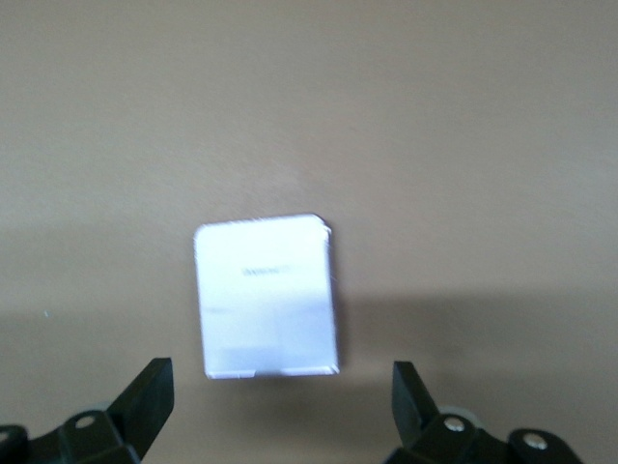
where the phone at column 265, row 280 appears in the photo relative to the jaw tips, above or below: above
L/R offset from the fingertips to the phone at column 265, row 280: 1.4 centimeters left
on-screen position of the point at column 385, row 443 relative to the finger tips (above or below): below
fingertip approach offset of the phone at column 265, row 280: 4.1 centimeters
